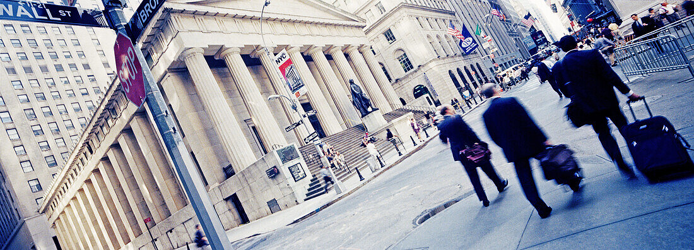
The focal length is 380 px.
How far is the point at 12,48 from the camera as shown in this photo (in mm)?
54844

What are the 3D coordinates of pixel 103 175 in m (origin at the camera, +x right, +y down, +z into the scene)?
(-25.26, 5.27, 39.25)

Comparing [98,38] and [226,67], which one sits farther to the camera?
[98,38]

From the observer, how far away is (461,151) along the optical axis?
6.00 meters

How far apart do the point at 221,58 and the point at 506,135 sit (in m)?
28.9

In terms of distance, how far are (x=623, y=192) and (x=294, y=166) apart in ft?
57.9

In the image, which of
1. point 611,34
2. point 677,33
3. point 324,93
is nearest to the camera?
point 677,33

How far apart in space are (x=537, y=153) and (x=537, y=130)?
0.28m

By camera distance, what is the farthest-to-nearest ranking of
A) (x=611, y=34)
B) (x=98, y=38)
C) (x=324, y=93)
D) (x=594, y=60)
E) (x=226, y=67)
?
(x=98, y=38), (x=324, y=93), (x=226, y=67), (x=611, y=34), (x=594, y=60)

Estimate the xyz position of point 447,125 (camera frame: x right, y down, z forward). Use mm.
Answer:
(1648, 16, 6191)

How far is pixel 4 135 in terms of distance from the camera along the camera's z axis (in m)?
51.3

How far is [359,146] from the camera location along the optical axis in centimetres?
2812

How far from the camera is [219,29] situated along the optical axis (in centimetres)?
2823

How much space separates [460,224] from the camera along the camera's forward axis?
5.42 metres

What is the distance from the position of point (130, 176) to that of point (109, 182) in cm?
330

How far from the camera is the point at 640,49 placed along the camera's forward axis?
11.4 meters

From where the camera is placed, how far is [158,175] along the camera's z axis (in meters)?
33.0

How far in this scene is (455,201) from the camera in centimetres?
691

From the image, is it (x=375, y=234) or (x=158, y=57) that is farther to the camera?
(x=158, y=57)

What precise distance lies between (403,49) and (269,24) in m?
24.0

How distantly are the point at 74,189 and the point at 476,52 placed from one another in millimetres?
62366

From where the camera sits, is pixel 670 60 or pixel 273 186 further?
pixel 273 186

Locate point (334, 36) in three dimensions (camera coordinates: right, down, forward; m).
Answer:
(-1.30, -9.30, 39.94)
